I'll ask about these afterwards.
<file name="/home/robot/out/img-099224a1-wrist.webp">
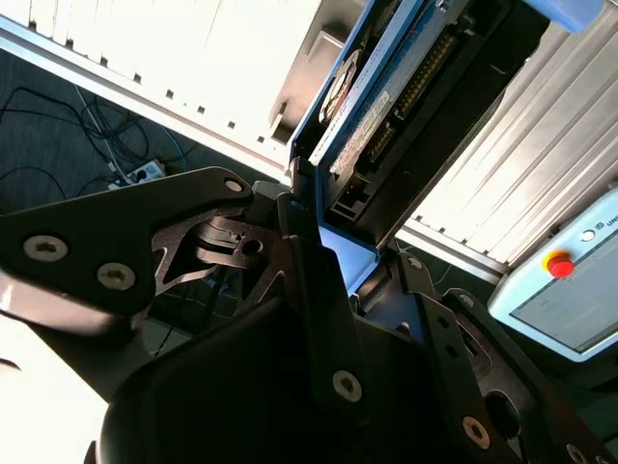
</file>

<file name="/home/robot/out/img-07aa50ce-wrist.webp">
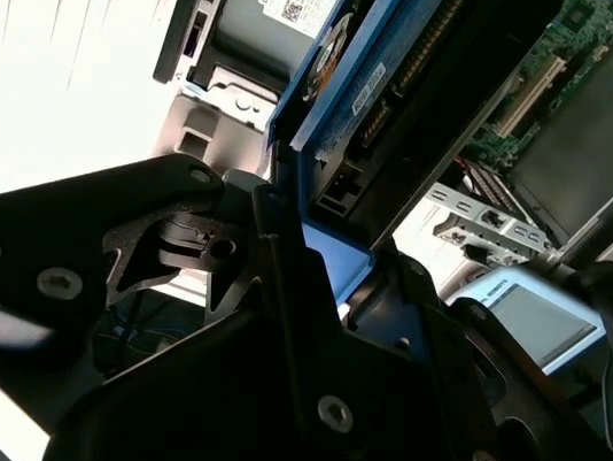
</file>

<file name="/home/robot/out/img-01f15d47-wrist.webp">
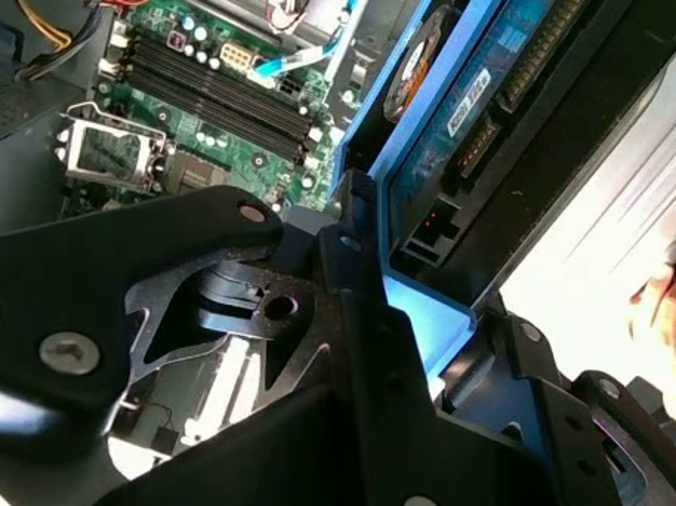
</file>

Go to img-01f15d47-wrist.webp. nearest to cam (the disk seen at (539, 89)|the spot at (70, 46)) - The disk seen at (539, 89).
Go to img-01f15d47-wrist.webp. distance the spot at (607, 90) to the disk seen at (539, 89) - 1.3 cm.
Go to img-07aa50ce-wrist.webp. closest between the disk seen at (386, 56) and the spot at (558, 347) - The disk seen at (386, 56).
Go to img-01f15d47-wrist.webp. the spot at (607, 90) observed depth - 10.9 cm.
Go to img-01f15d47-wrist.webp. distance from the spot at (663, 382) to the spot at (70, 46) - 52.1 cm.
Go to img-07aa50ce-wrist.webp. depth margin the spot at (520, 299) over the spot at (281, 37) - 31.5 cm.
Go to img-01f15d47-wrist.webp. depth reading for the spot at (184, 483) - 6.3 cm.
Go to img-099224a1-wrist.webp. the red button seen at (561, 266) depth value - 49.2 cm.
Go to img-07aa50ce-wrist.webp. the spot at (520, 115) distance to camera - 44.9 cm.
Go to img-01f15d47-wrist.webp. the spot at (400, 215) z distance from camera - 14.0 cm.
